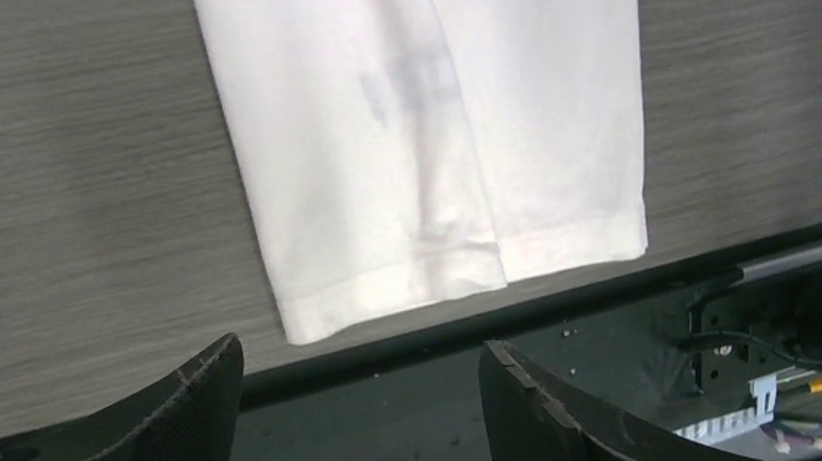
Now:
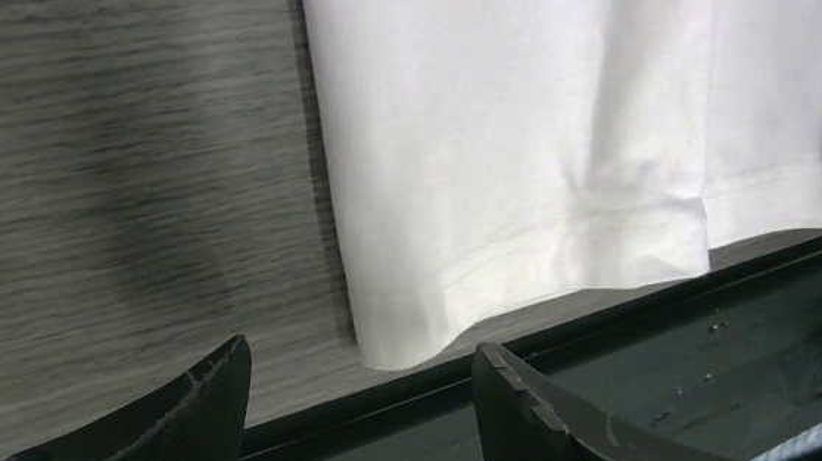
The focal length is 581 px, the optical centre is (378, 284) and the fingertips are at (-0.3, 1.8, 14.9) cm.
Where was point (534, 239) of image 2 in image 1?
[391, 270]
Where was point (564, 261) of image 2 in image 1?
[414, 283]
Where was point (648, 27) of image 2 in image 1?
[436, 149]
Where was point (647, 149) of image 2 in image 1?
[449, 215]
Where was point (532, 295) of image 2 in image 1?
[395, 304]
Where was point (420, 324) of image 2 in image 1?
[318, 319]
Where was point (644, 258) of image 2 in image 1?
[458, 279]
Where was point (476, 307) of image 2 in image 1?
[355, 310]
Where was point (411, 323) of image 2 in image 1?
[313, 318]
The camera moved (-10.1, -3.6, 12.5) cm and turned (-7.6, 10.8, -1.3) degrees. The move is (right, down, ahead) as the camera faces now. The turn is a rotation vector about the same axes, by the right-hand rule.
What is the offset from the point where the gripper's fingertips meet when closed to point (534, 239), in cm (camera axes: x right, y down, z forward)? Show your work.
Match in image 1: (391, 270)
Lens distortion: small
Without the rotation = (391, 270) rotated by (7.6, -10.8, 1.3) degrees = (281, 190)
Disparity in x = 281 − 534 = -253 px
Pixels from centre = 281 − 378 = -97 px
Depth = (focal length × move right − pixels from centre × move ahead) ÷ disparity = (581 × (-10.1) − (-97) × 12.5) ÷ (-253) = (-5868.1 − (-1212.5)) ÷ (-253) = -4655.6 ÷ (-253) = 18.4 cm
Right of the camera = (x − centre x) × depth ÷ focal length = (534 − 378) × 18.4 ÷ 581 = 4.9 cm
Down from the camera = (y − centre y) × depth ÷ focal length = (239 − 284) × 18.4 ÷ 581 = -1.4 cm
From the fingertips = (right, down, depth) − fingertips = (4.9, -1.4, 18.4) − (-0.3, 1.8, 14.9) = (5.2, -3.2, 3.5) cm
If I closed now, would that point be between the fingertips? no
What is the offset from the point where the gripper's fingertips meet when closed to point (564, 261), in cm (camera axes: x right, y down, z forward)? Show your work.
Match in image 1: (414, 283)
Lens distortion: small
Without the rotation = (414, 283) rotated by (7.6, -10.8, 1.3) degrees = (305, 205)
Disparity in x = 305 − 564 = -259 px
Pixels from centre = 305 − 378 = -73 px
Depth = (focal length × move right − pixels from centre × move ahead) ÷ disparity = (581 × (-10.1) − (-73) × 12.5) ÷ (-259) = (-5868.1 − (-912.5)) ÷ (-259) = -4955.6 ÷ (-259) = 19.1 cm
Right of the camera = (x − centre x) × depth ÷ focal length = (564 − 378) × 19.1 ÷ 581 = 6.1 cm
Down from the camera = (y − centre y) × depth ÷ focal length = (261 − 284) × 19.1 ÷ 581 = -0.8 cm
From the fingertips = (right, down, depth) − fingertips = (6.1, -0.8, 19.1) − (-0.3, 1.8, 14.9) = (6.4, -2.6, 4.2) cm
If I closed now, would that point be between the fingertips? no
